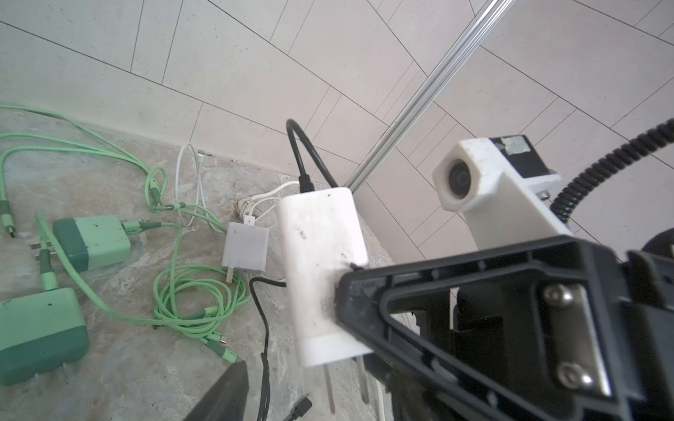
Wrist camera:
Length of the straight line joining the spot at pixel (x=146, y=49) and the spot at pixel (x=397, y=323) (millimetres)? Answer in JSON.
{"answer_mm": 440}
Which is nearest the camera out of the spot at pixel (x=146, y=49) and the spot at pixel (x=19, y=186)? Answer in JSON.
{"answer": "spot at pixel (x=19, y=186)"}
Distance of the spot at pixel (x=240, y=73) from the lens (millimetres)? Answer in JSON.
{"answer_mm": 422}
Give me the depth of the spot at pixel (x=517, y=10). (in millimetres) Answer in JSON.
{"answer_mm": 599}
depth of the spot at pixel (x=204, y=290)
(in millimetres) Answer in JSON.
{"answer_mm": 271}
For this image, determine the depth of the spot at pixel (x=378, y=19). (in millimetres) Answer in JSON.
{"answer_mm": 499}
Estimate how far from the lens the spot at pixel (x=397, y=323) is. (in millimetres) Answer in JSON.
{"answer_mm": 79}
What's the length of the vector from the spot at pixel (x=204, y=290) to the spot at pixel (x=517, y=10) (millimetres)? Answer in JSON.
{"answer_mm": 784}
